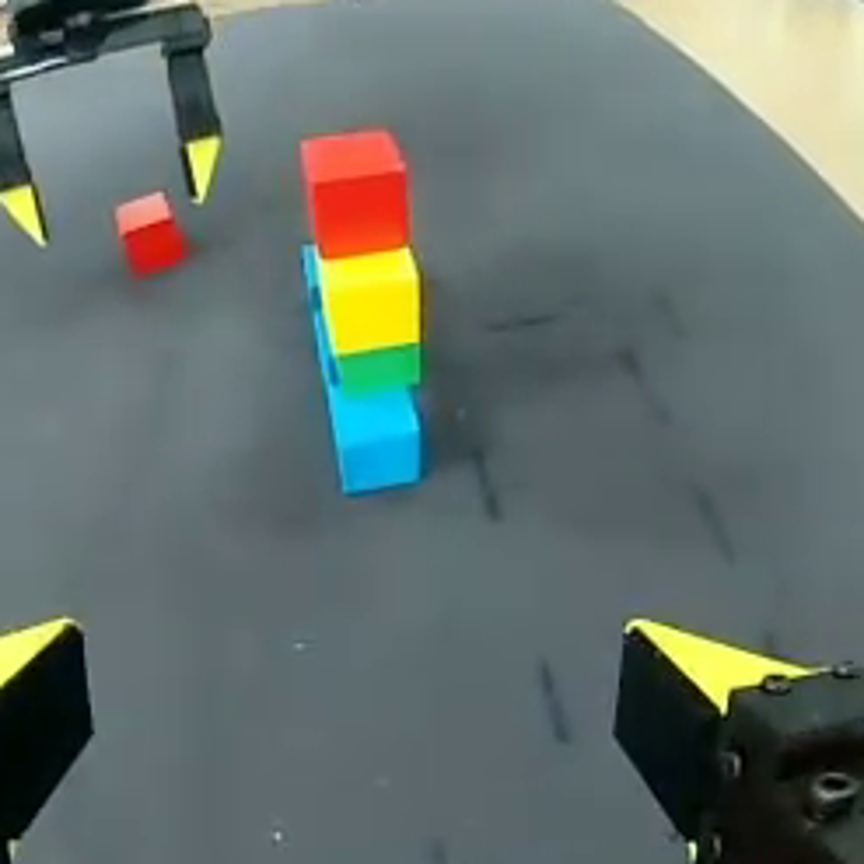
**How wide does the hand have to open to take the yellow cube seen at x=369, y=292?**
3 cm

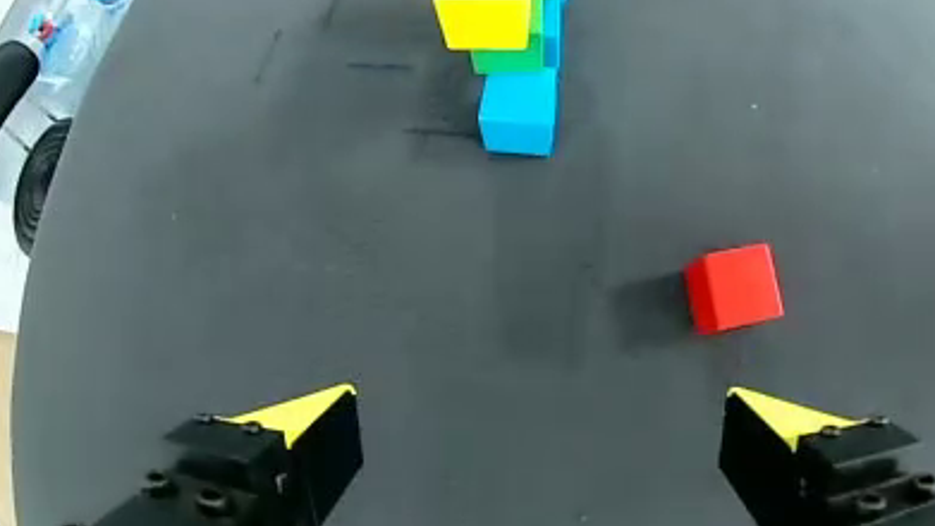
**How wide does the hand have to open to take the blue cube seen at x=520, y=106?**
3 cm

